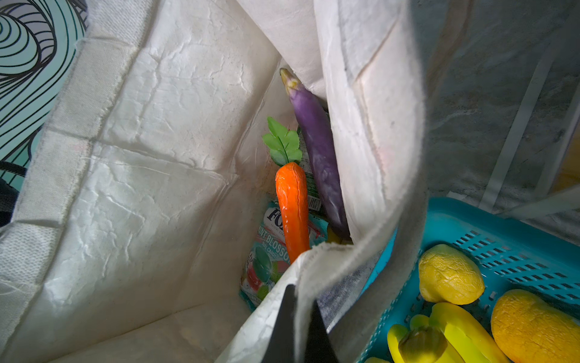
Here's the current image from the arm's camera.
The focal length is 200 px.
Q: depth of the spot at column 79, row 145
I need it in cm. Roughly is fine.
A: ~16 cm
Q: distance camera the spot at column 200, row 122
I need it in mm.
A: ~204 mm
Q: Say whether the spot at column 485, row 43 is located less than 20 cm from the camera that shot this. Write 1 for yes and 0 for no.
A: 0
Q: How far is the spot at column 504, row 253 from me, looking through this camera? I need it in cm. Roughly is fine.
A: ~18 cm
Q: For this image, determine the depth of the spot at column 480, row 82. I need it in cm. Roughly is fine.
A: ~28 cm
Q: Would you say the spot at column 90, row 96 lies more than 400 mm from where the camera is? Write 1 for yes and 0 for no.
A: 0
